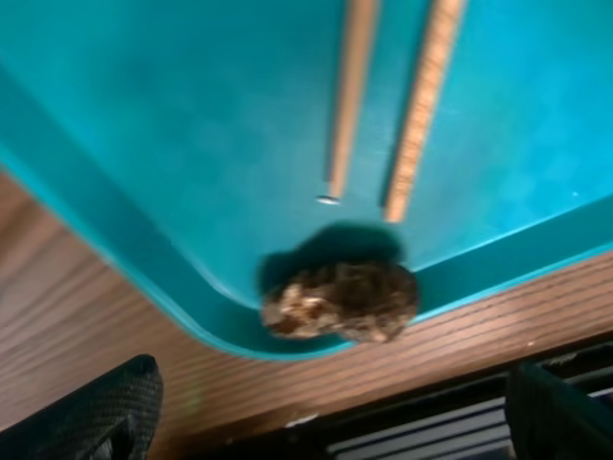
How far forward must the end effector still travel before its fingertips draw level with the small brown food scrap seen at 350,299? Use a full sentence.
The approach-axis offset between the TCP and the small brown food scrap seen at 350,299 is 2.1in.
